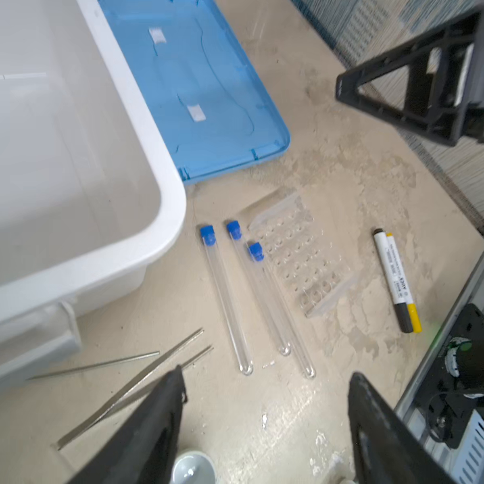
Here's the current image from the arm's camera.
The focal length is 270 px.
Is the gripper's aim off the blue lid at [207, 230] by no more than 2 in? nope
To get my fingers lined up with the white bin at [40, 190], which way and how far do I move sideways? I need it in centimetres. 22.9 cm to the left
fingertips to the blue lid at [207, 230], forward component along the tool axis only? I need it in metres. approximately 0.228 m
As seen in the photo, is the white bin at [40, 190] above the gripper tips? yep
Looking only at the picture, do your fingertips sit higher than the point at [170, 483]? yep
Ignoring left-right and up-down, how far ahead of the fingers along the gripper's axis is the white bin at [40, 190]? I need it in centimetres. approximately 21.1 cm
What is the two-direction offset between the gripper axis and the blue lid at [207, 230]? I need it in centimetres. 6.6 cm to the left; 5.4 cm down
